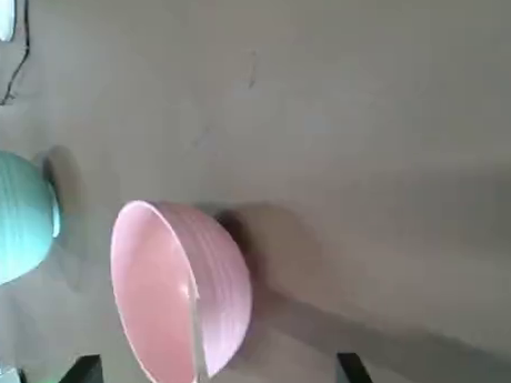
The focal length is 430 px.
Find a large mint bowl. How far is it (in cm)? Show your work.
Location: (13, 209)
Edges: (2, 151), (25, 273)
Size in pixels = √((25 − 2)² + (273 − 151)²) = 124 px
Actual size ≈ 16.6 cm
Distance from the camera = focal length × actual size / size in pixels = 430 × 16.6 / 124 = 57.6 cm
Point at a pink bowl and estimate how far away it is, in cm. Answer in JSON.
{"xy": [198, 270], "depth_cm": 21.7}
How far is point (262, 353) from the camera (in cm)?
27.4
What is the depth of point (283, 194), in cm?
23.8
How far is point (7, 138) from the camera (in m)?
0.86
